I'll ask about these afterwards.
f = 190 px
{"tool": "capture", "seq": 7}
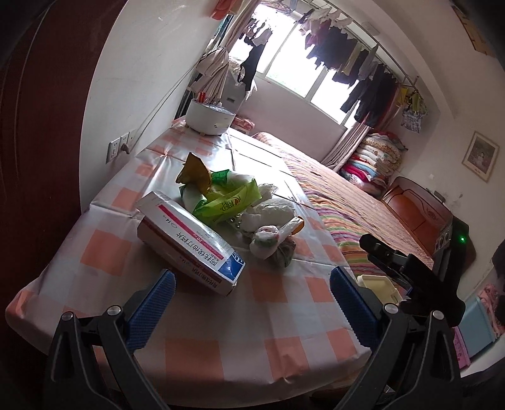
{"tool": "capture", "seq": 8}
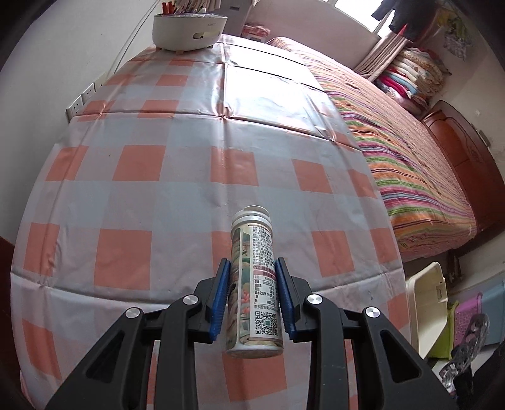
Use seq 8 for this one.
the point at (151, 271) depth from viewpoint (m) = 0.144
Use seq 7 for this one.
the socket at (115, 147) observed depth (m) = 0.590
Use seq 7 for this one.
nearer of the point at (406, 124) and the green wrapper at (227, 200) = green wrapper at (227, 200)
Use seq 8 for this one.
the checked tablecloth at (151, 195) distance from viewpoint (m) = 0.174
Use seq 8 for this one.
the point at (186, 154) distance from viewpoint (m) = 0.210
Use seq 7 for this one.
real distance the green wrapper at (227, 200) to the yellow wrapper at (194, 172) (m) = 0.077
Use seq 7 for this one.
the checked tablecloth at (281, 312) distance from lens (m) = 0.238
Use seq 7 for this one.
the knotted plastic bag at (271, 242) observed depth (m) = 0.258
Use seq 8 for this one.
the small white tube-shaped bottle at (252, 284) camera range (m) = 0.095
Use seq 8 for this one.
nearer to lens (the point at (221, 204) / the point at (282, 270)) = point at (282, 270)
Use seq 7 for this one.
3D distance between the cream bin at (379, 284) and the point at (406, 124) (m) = 2.936
